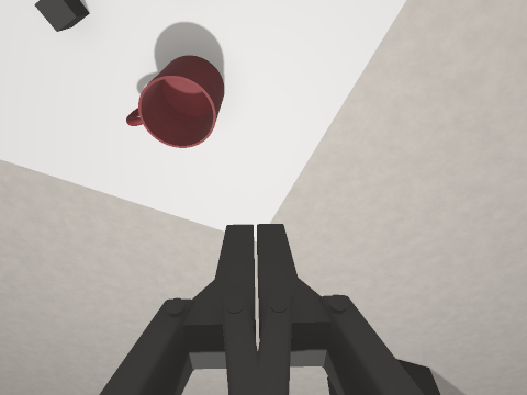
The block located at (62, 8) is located 15.3 in from the end effector's fingertips.
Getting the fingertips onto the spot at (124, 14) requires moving 6.3 in to the left, 1.9 in up and 13.7 in forward.
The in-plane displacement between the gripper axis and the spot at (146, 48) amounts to 5.5 in to the left and 0.2 in up.
